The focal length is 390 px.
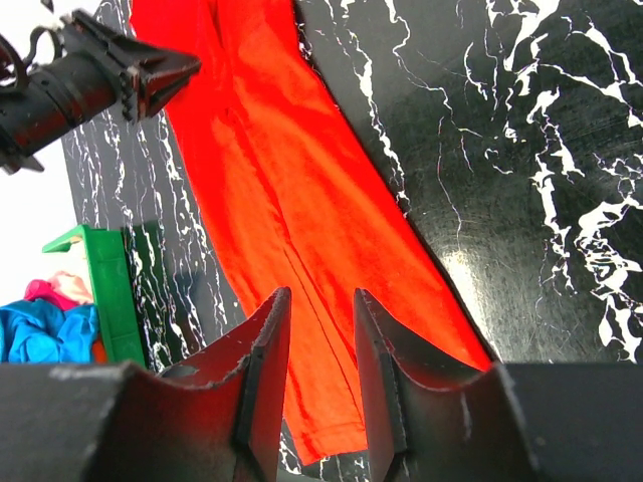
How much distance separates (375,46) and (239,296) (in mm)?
291

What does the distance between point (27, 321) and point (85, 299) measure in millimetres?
83

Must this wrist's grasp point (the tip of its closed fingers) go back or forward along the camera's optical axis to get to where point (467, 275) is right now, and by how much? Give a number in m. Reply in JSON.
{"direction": "forward", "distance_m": 0.134}

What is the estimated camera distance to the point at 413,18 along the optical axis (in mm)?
288

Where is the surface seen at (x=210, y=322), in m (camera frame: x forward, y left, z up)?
(0.510, 0.149, -0.101)

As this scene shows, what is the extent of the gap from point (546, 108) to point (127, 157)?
58.6 cm

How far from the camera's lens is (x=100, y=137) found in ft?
2.19

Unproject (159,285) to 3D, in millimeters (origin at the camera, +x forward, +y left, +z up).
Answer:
(590, 250, -61)

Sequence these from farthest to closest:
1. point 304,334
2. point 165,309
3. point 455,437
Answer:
point 165,309 → point 304,334 → point 455,437

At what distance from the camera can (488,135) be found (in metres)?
0.26

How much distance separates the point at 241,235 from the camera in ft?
1.41

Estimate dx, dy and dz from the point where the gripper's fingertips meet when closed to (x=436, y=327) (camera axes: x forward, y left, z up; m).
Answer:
(0.148, -0.086, -0.043)

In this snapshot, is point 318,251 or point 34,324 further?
point 34,324

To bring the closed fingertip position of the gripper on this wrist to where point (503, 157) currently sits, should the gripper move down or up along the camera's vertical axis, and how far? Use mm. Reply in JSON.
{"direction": "up", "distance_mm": 78}

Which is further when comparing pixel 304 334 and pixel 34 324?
pixel 34 324

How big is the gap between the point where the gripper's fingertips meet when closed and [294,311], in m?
0.26

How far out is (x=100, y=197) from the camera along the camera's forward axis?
2.282 ft

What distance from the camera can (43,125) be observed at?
348 millimetres

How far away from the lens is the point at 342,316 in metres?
0.36

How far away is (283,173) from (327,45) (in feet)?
0.39

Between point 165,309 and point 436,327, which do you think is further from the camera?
point 165,309

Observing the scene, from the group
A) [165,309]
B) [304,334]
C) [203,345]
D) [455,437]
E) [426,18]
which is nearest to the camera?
[455,437]

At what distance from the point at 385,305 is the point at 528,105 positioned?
17.9 centimetres

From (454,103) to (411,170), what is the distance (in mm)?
56

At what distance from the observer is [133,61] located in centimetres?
38.8

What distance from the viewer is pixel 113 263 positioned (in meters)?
0.63

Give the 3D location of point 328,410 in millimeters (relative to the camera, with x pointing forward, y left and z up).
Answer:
(383, -2, -161)
